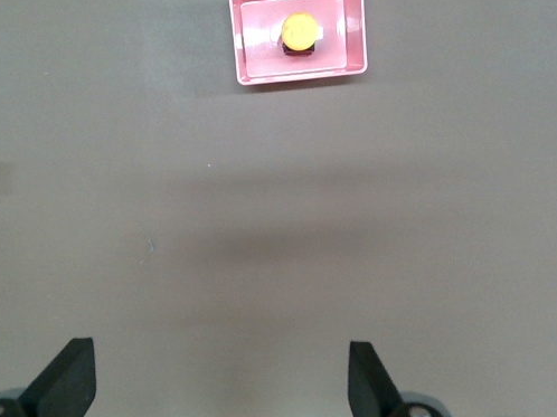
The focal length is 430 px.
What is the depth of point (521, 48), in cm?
53.3
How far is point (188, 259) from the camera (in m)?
0.598
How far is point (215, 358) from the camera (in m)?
0.629
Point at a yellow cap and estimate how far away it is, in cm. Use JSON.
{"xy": [300, 28], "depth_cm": 45.7}
